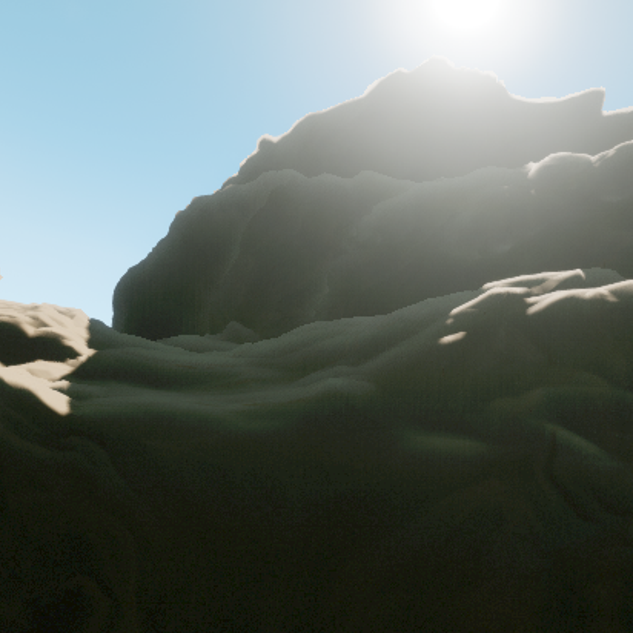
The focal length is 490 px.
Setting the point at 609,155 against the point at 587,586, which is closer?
the point at 587,586

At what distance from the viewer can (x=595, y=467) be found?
26.4 feet

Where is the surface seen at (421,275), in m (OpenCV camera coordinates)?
(4.80, -1.96, 23.20)

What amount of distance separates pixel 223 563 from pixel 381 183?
91.8 feet

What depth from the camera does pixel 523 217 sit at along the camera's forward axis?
19343 mm

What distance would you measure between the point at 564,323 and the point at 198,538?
8.63 metres

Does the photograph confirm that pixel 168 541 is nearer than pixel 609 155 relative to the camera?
Yes

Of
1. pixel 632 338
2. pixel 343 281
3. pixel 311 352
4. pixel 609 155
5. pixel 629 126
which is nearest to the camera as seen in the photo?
pixel 632 338

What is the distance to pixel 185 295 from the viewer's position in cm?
3143

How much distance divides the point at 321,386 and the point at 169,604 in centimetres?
485

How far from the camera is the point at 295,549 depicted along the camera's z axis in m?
8.20

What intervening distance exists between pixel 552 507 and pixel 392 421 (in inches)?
117

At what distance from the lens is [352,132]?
157ft

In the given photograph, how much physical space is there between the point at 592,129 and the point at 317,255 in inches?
1477

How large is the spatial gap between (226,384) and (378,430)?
15.1ft

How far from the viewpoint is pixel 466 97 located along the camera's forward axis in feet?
165

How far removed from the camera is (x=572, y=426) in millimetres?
9274

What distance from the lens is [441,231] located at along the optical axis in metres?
23.4

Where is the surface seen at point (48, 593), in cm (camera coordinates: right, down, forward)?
(-592, 606, 1076)

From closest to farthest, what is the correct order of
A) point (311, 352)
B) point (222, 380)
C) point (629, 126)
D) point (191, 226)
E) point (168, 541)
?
point (168, 541)
point (222, 380)
point (311, 352)
point (191, 226)
point (629, 126)

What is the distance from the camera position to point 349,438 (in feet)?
30.7

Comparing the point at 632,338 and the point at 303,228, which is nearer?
the point at 632,338

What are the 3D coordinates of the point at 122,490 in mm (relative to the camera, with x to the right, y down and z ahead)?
(-3842, 3397, 9607)
